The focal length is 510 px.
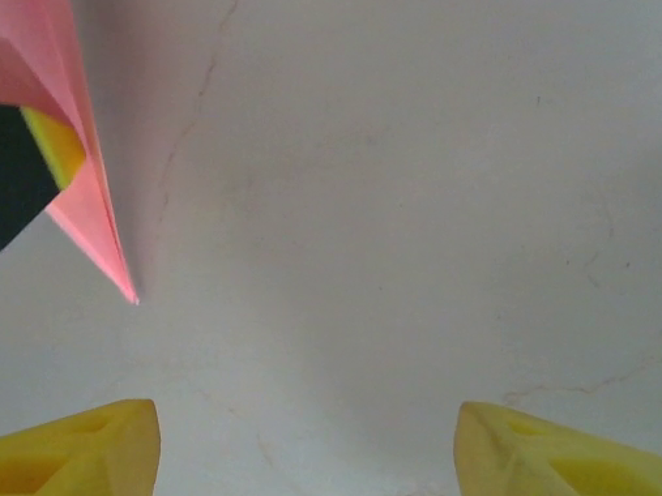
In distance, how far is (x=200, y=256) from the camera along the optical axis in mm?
223

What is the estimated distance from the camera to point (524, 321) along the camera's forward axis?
0.152 m

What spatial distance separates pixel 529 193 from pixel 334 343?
0.085 metres

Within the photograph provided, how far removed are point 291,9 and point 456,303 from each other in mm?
119

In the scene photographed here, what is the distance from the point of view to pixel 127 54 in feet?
0.778

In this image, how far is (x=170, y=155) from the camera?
0.747 ft

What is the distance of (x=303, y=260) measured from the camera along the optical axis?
0.193m

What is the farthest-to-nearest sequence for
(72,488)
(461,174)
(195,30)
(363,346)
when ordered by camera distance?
(195,30)
(363,346)
(461,174)
(72,488)

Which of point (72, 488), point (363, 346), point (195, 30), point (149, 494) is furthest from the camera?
point (195, 30)

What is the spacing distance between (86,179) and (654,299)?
211mm

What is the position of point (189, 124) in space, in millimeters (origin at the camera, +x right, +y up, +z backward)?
(-61, 54, -219)

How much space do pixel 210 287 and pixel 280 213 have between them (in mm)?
52

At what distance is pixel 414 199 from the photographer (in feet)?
0.546

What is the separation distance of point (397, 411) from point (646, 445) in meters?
0.072

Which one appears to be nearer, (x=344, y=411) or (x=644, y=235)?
(x=644, y=235)

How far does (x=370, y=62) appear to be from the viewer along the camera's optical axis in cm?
17.0

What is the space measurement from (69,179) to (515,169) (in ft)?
0.532

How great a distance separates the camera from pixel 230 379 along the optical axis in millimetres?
221

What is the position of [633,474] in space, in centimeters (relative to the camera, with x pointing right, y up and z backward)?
(4.0, -3.0, -7.0)

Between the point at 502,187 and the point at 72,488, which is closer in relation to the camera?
the point at 72,488

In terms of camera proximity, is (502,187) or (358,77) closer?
(502,187)

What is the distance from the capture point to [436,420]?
0.170m

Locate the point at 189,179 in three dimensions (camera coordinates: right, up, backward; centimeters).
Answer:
(-6.2, 3.0, -22.2)
